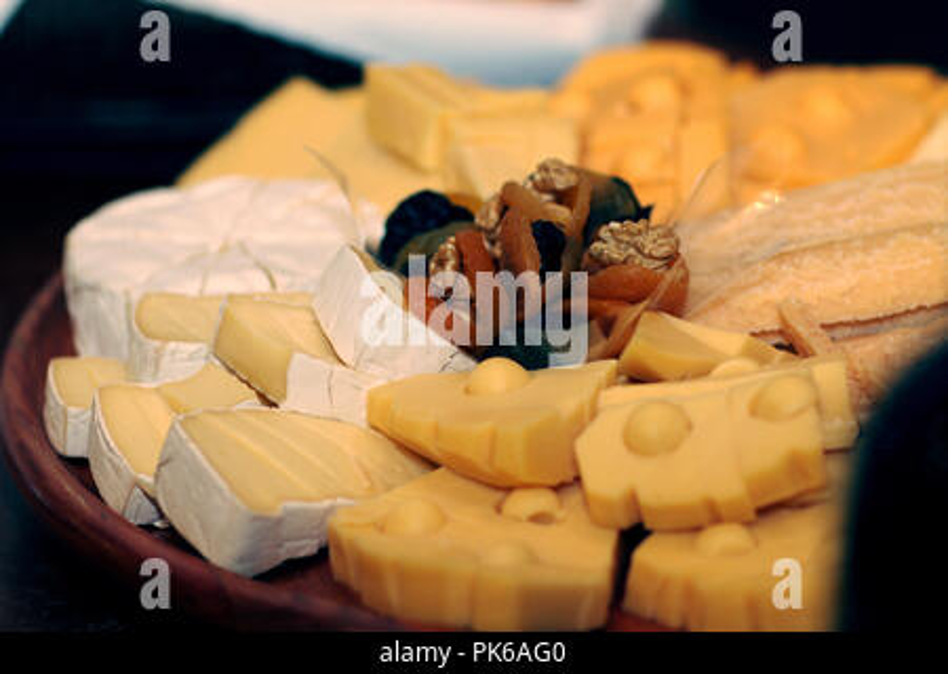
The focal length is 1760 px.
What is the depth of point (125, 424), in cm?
52.3
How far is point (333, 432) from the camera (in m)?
0.508
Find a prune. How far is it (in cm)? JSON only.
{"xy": [418, 220], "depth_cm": 58.6}
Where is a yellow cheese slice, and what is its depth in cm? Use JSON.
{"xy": [477, 554], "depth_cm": 45.7}
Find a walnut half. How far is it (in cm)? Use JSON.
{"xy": [633, 245], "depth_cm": 53.7}
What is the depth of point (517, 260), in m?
0.527
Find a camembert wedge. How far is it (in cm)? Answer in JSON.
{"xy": [270, 481], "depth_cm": 48.2}
